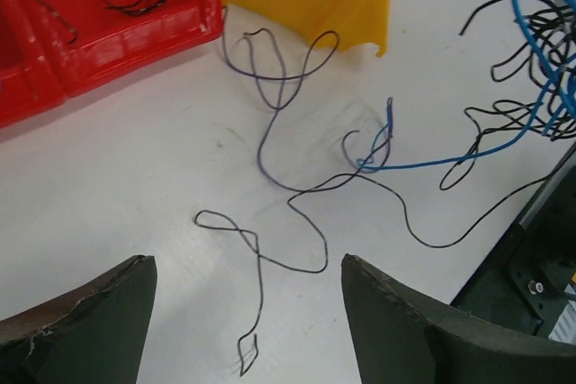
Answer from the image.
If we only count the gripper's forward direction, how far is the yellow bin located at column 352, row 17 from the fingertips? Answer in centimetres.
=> 23.0 cm.
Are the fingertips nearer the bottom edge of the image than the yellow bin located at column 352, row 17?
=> Yes.
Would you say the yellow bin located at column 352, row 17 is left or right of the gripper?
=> Right.
